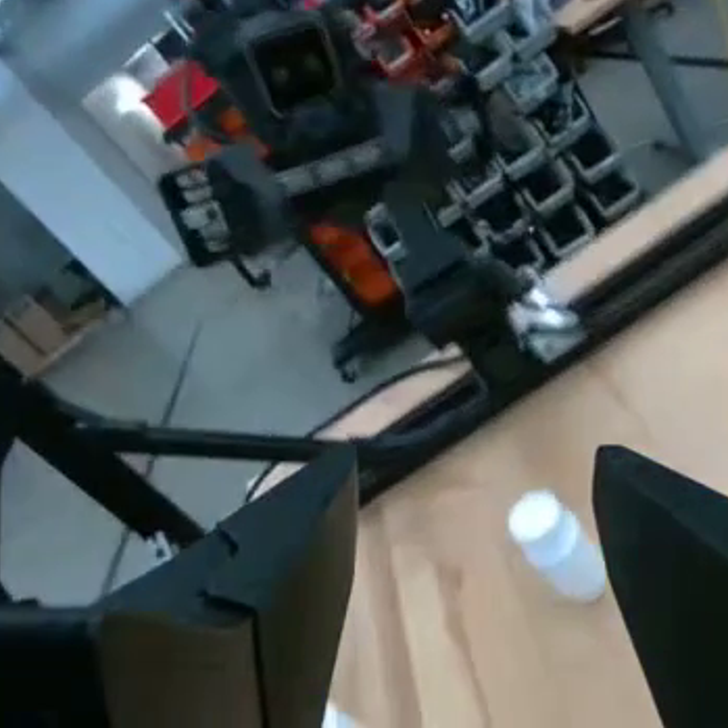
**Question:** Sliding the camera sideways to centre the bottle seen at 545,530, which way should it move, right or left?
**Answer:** right

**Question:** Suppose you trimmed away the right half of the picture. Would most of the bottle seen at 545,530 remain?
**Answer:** no

